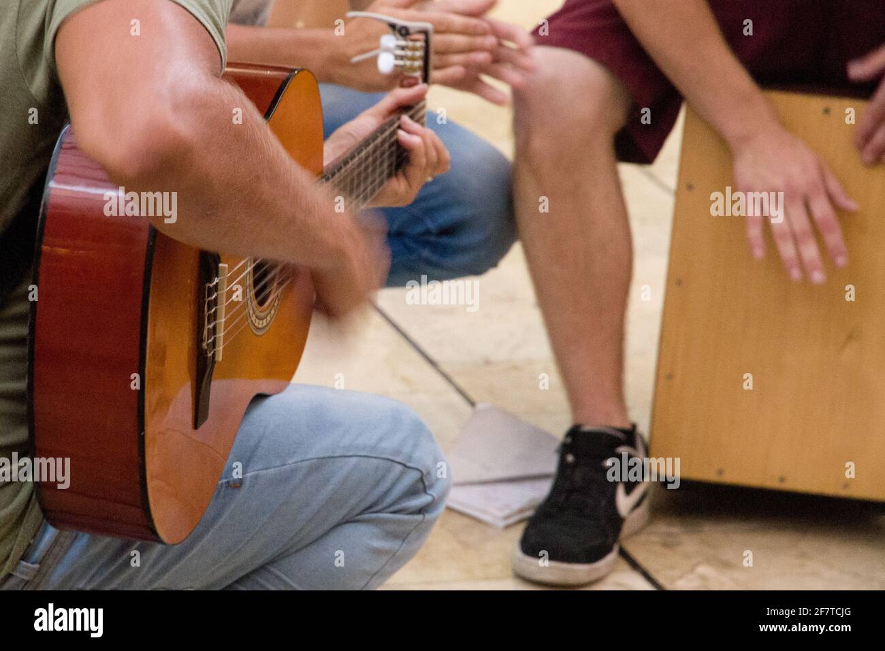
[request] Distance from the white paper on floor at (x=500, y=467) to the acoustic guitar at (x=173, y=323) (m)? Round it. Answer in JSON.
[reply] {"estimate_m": 1.0}
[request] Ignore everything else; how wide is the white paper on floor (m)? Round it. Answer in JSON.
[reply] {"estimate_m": 0.2}
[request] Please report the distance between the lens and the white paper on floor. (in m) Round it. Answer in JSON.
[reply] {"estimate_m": 2.8}
